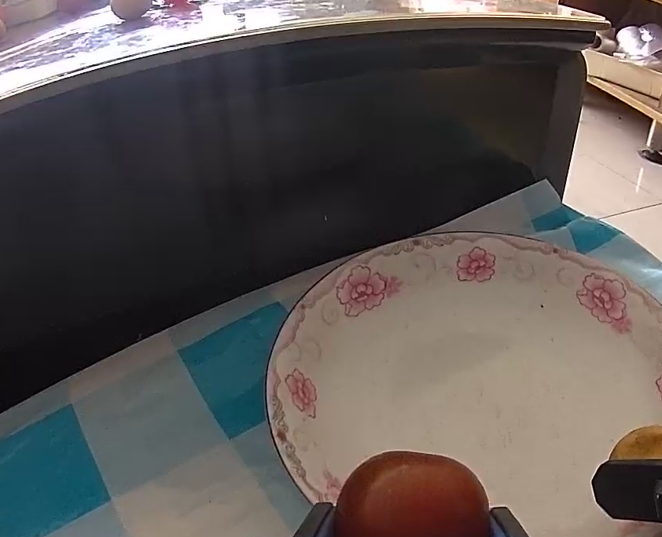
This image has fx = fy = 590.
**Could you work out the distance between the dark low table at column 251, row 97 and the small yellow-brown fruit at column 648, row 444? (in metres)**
0.204m

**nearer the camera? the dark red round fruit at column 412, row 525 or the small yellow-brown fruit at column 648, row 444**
the dark red round fruit

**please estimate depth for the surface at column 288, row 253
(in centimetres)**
29.9cm

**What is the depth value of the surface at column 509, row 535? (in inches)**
4.4in

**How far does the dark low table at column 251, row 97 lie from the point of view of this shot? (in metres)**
0.244m

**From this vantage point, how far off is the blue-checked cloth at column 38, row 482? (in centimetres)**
21.7cm

